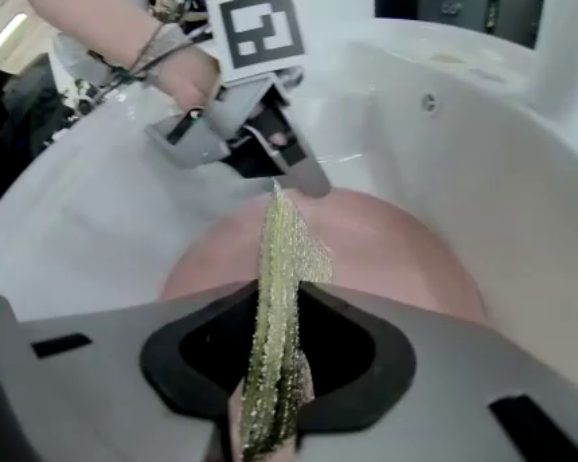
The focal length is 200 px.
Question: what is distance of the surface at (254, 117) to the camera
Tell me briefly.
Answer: About 14.3 centimeters.

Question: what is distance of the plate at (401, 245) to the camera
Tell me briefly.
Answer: About 18.9 centimeters.

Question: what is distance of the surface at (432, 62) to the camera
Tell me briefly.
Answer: About 12.5 centimeters.

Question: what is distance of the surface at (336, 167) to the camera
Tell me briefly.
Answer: About 27.3 centimeters.

